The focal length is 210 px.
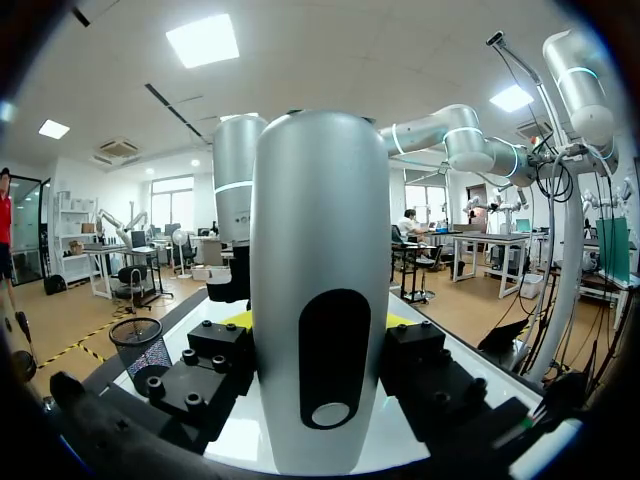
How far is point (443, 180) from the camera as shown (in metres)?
4.752

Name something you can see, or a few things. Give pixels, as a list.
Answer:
- probe (320,301)

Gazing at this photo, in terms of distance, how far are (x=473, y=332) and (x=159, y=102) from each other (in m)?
4.281

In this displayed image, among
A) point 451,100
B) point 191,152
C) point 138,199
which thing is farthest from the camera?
point 138,199

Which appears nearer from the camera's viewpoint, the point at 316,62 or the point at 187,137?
the point at 316,62

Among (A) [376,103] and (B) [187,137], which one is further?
(B) [187,137]

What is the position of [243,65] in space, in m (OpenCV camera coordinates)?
(-0.772, -1.719, 1.548)

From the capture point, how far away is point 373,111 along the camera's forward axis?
2.697 m

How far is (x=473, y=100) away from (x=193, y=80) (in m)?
3.527

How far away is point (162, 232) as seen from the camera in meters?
4.776

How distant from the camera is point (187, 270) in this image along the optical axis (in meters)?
3.853

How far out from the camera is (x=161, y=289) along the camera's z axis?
250.3cm

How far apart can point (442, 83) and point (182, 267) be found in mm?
5251

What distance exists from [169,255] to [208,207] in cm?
168.1

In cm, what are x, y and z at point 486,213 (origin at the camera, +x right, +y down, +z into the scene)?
(479.0, -57.7, 464.6)

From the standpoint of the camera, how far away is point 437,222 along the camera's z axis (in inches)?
159.90

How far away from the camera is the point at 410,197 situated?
474.0cm

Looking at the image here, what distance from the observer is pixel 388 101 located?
2384 millimetres
